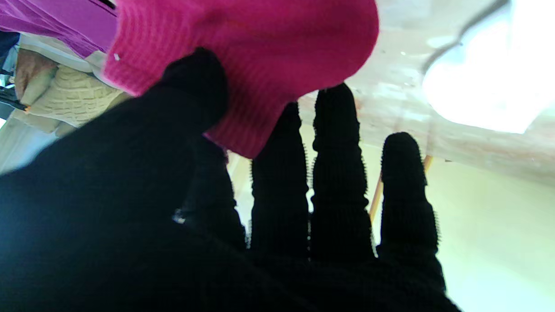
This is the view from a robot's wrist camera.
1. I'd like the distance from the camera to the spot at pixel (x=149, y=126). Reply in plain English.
I'd estimate 57 mm.
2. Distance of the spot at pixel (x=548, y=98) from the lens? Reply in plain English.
Roughly 123 mm.
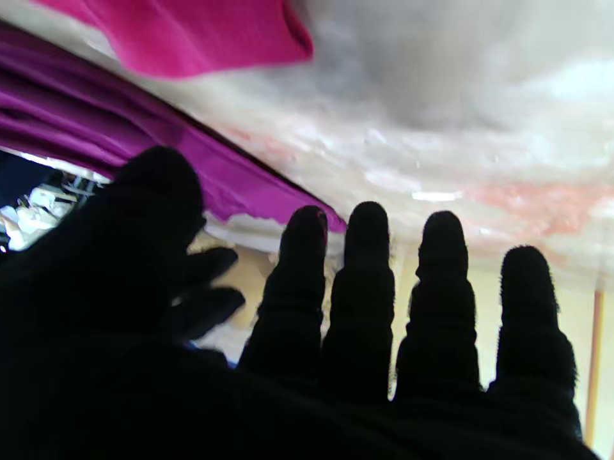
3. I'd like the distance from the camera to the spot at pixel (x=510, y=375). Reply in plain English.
I'd estimate 106 mm.
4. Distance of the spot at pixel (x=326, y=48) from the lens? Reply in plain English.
Roughly 115 mm.
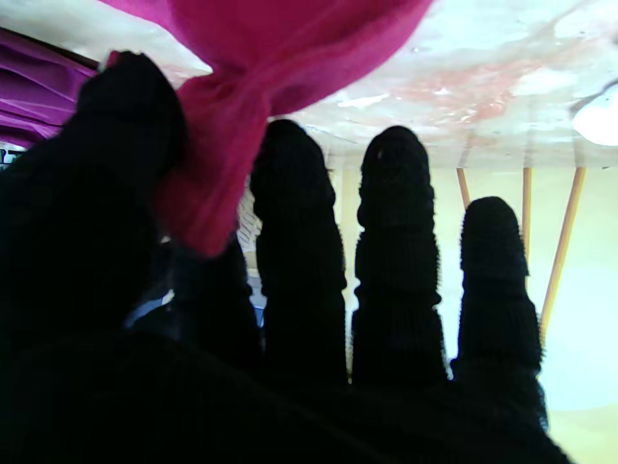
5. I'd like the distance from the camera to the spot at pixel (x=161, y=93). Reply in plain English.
I'd estimate 81 mm.
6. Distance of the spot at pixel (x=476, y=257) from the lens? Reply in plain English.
Roughly 123 mm.
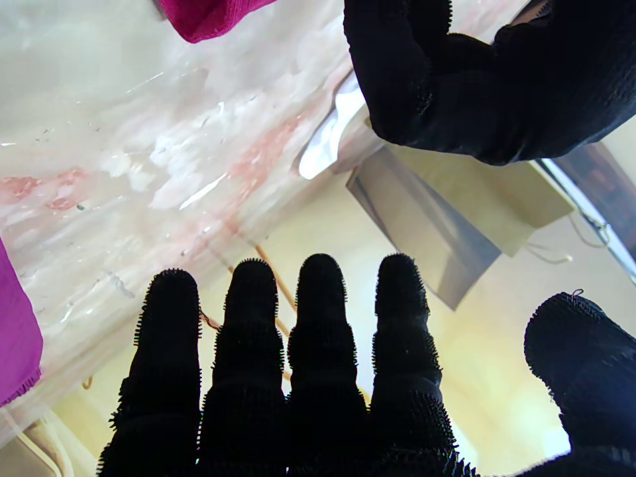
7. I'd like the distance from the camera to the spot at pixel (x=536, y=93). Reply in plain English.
I'd estimate 110 mm.
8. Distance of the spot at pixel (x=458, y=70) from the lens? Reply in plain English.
Roughly 117 mm.
